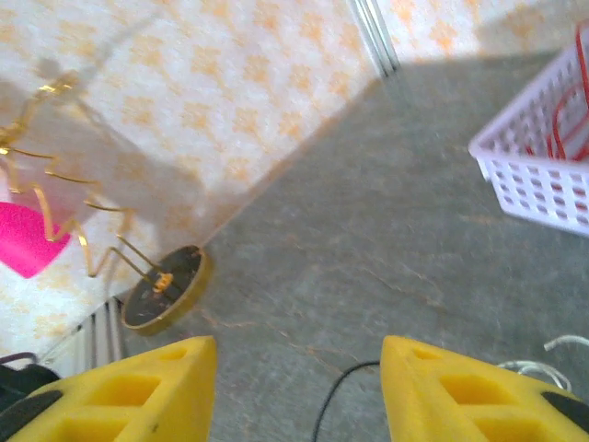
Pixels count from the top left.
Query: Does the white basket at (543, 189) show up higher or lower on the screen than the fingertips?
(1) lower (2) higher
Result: 2
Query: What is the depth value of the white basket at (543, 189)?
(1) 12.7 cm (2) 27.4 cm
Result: 2
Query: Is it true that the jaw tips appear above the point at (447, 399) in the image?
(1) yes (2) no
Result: 1
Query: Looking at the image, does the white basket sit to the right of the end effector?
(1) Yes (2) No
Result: 1
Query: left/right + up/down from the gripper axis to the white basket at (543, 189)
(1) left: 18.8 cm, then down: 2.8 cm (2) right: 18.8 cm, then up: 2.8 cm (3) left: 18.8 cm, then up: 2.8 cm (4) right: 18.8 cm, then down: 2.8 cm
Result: 4
